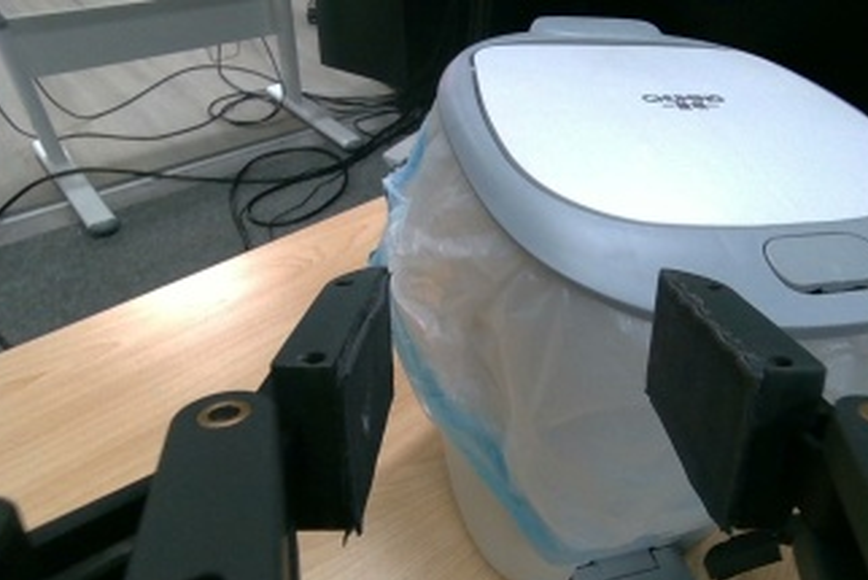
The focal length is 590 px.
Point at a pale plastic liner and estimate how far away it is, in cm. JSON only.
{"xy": [521, 352], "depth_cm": 19.7}
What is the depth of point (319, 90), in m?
2.169
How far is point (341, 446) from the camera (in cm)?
7.9
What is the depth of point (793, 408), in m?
0.078
